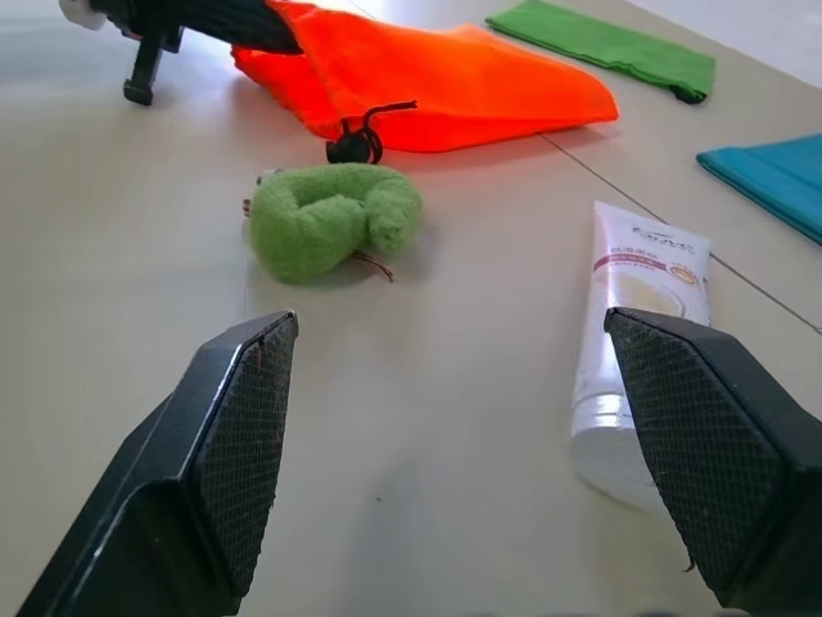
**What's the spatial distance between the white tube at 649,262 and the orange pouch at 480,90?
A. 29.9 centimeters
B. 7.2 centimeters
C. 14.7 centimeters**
C. 14.7 centimeters

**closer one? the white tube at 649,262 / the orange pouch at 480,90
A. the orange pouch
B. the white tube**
B. the white tube

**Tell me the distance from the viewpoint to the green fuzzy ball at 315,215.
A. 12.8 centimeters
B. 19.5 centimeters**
B. 19.5 centimeters

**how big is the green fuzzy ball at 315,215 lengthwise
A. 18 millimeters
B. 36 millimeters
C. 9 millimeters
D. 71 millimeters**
D. 71 millimeters

